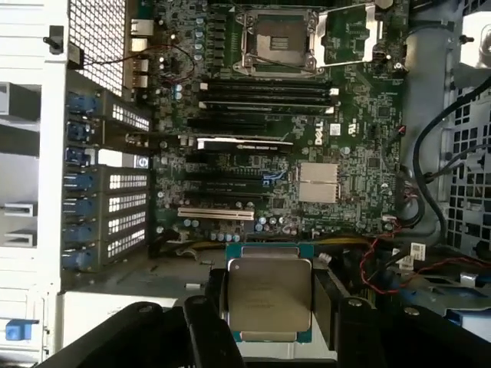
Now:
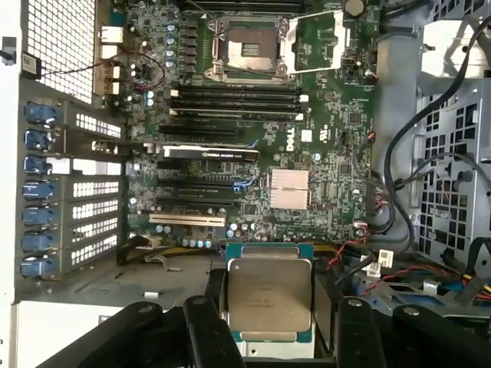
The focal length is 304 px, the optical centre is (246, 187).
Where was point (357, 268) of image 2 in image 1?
[392, 261]
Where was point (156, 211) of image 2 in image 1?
[184, 205]
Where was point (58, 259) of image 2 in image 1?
[97, 251]
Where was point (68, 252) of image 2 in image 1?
[105, 244]
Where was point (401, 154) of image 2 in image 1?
[429, 148]
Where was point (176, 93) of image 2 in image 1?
[205, 87]
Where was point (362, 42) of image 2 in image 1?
[391, 36]
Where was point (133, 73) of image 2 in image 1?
[162, 66]
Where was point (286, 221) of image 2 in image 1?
[314, 214]
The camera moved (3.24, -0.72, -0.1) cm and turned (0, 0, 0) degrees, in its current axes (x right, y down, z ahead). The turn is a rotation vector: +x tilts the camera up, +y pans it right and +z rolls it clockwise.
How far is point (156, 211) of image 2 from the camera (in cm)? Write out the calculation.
Same point in image 1: (184, 205)
Lens distortion: small
Corrected for the turn = (184, 205) rotated by (0, 0, 0) degrees = (184, 205)
Parallax in x = 184 - 156 = 28 px
Pixels from centre = 184 - 246 = -62 px
Depth = (focal length × move right - pixels from centre × move ahead) / parallax = (304 × 3.24 - (-62) × (-0.1)) / 28 = (984.96 - 6.2) / 28 = 978.76 / 28 = 35.0 cm
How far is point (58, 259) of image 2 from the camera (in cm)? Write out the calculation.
Same point in image 1: (97, 251)
Lens distortion: small
Corrected for the turn = (97, 251) rotated by (0, 0, 0) degrees = (97, 251)
Parallax in x = 97 - 58 = 39 px
Pixels from centre = 97 - 246 = -149 px
Depth = (focal length × move right - pixels from centre × move ahead) / parallax = (304 × 3.24 - (-149) × (-0.1)) / 39 = (984.96 - 14.9) / 39 = 970.06 / 39 = 24.9 cm
